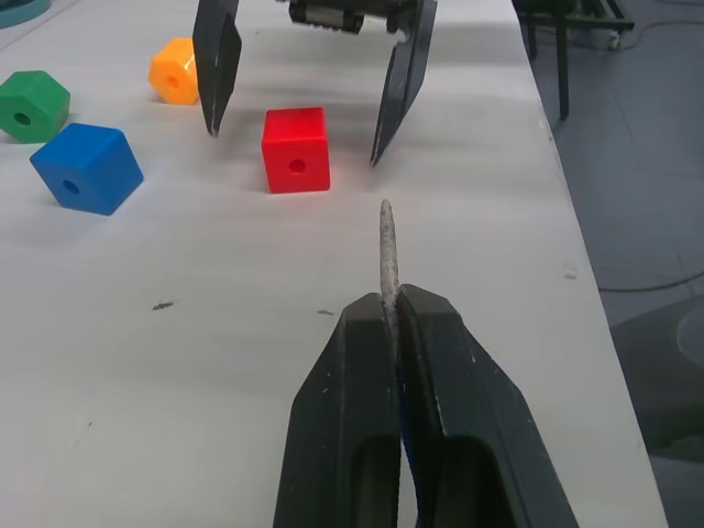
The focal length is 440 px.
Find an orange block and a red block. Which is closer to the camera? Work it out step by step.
Orange block: pixel (175, 70), depth ≈ 24.8 cm
Red block: pixel (296, 150), depth ≈ 19.1 cm
Compare the depths: 19.1 < 24.8
Answer: red block
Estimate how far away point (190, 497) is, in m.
0.120
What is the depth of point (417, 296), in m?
0.088
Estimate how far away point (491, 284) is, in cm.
16.8
